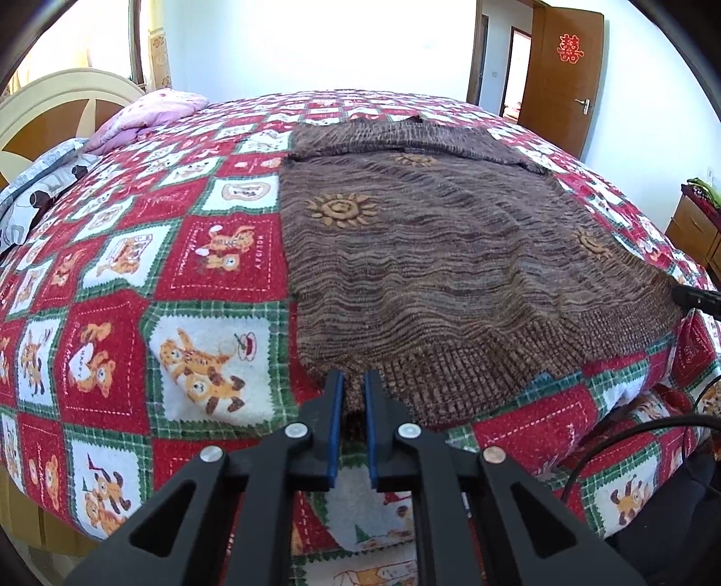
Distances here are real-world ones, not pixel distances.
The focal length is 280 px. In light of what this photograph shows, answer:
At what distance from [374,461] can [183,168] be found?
40.0 centimetres

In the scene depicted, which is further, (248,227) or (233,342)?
(248,227)

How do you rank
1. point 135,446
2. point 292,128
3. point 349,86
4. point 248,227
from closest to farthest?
point 135,446, point 248,227, point 292,128, point 349,86

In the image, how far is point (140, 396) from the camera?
109 mm

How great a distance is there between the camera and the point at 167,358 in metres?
0.116

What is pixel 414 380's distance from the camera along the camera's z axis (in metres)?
0.121

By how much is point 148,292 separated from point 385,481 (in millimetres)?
172

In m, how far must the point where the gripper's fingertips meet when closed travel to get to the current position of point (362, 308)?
0.039

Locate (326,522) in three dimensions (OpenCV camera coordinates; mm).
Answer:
(-10, 84, 82)

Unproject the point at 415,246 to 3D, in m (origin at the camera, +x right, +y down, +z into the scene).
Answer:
(0.043, -0.040, 0.180)

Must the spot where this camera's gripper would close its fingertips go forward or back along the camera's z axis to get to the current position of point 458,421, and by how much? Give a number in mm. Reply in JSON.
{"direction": "back", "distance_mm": 22}

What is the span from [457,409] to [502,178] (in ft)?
0.936

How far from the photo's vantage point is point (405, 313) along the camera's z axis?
14.5 centimetres

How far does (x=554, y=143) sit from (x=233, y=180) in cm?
277.8

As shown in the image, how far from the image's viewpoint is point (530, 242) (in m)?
0.185

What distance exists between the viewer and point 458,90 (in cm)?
168.8

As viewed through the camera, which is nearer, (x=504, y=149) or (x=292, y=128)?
(x=504, y=149)

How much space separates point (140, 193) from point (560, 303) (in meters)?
0.430

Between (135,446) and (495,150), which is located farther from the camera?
(495,150)

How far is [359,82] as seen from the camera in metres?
1.632

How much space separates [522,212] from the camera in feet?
0.703

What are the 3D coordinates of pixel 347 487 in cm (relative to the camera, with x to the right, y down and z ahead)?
(-0.2, 7.0, 9.0)

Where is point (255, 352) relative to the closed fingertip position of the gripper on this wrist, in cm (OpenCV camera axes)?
(-5.0, -1.1, 0.4)

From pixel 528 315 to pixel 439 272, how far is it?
0.063m

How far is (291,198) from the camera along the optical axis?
8.49 inches

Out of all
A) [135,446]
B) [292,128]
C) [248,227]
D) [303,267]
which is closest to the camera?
[135,446]

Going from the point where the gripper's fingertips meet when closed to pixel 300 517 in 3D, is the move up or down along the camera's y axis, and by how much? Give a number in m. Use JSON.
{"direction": "down", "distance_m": 0.053}
